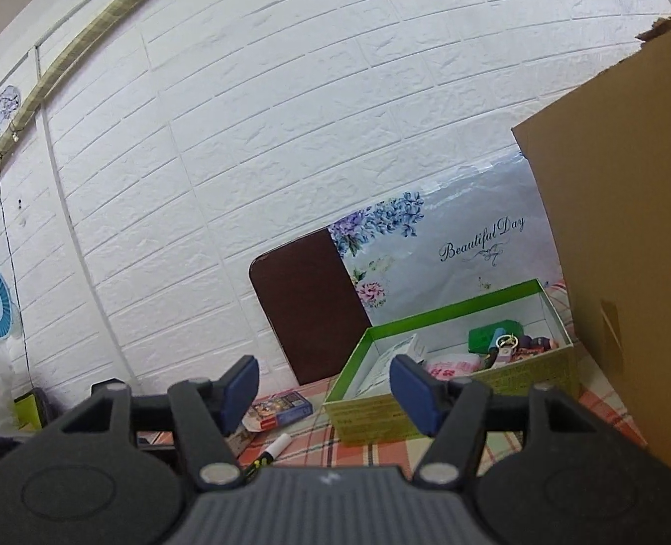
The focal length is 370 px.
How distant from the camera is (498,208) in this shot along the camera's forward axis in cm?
58.0

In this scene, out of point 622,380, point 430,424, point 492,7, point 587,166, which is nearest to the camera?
point 430,424

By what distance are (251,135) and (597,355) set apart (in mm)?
620

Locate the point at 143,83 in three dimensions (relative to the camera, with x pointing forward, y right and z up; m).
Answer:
(0.610, -0.388, 0.388)

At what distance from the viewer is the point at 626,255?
190mm

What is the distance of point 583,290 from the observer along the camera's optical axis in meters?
0.318

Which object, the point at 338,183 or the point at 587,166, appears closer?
the point at 587,166

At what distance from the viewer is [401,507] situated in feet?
0.154

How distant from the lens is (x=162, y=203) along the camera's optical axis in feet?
2.119

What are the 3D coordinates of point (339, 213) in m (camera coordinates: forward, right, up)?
(0.628, 0.006, 0.101)

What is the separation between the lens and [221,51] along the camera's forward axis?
59.3 centimetres

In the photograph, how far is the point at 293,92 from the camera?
600 millimetres

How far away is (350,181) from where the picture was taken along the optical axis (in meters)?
0.618

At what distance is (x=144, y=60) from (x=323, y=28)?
37.4 cm

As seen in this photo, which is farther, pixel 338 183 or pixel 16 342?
pixel 16 342

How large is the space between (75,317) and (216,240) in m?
0.418

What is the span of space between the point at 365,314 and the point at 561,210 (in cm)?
37.8

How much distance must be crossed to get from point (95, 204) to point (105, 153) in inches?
4.36

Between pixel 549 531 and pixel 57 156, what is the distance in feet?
3.132

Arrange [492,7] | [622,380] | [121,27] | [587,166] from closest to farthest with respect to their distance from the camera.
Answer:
[587,166] → [622,380] → [492,7] → [121,27]

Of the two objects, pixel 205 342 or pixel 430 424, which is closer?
pixel 430 424

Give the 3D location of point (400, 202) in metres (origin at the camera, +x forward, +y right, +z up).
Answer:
(0.595, 0.107, 0.115)

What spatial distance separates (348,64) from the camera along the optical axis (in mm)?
586
